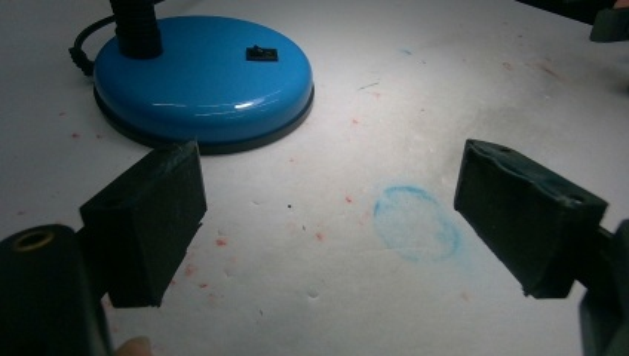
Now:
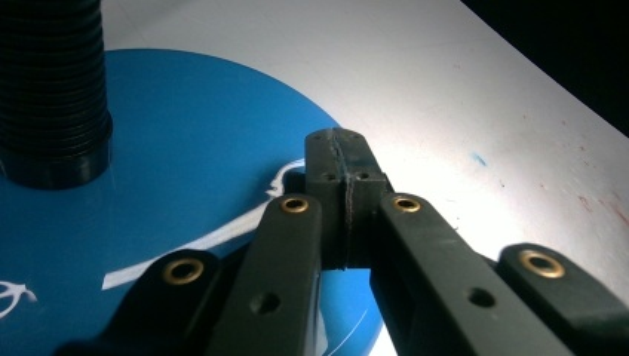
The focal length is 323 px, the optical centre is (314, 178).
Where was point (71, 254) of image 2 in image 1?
[150, 75]
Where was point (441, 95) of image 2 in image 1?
[378, 22]
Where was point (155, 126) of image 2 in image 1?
[176, 41]
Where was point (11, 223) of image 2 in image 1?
[127, 69]
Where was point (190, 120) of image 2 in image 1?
[193, 38]
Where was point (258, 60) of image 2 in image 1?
hidden
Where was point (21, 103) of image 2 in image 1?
[124, 12]
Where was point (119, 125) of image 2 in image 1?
[160, 42]
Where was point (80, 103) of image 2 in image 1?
[142, 12]
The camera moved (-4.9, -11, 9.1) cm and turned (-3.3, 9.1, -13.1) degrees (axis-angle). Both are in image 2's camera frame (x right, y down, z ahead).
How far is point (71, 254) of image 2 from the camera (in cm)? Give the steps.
In image 1: (150, 75)
Lens distortion: small
Corrected for the turn = (150, 75) rotated by (3.3, -9.1, 13.1) degrees = (109, -2)
Shift in y = -2 − 254 = -256 px
Pixels from centre = -2 − 178 = -180 px
Depth = (focal length × move down − pixels from centre × move ahead) / shift = (323 × (-11) − (-180) × 9.1) / (-256) = (-3553 − (-1638)) / (-256) = -1915 / (-256) = 7.5 cm
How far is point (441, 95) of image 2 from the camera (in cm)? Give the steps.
In image 1: (378, 22)
Lens distortion: small
Corrected for the turn = (378, 22) rotated by (3.3, -9.1, 13.1) degrees = (363, 16)
Shift in y = 16 − 95 = -79 px
Pixels from centre = 16 − 178 = -162 px
Depth = (focal length × move down − pixels from centre × move ahead) / shift = (323 × (-11) − (-162) × 9.1) / (-79) = (-3553 − (-1474.2)) / (-79) = -2078.8 / (-79) = 26.3 cm
